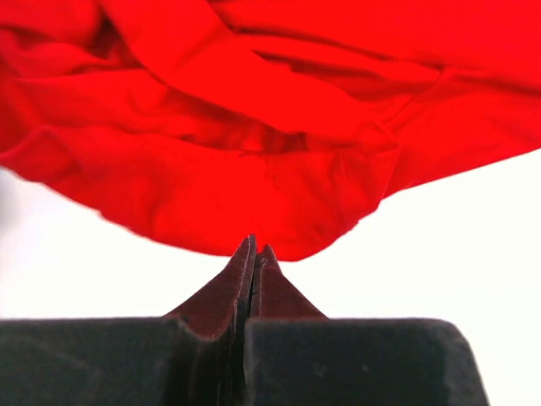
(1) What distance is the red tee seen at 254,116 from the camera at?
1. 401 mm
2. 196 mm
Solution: 2
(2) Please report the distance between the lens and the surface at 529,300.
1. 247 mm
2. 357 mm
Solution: 1
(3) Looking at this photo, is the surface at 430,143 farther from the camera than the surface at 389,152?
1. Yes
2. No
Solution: 1
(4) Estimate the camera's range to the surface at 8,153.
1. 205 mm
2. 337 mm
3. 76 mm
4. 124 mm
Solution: 1
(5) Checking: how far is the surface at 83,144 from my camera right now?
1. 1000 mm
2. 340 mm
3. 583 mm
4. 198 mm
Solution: 4
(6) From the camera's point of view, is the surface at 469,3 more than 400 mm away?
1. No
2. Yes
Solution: 1
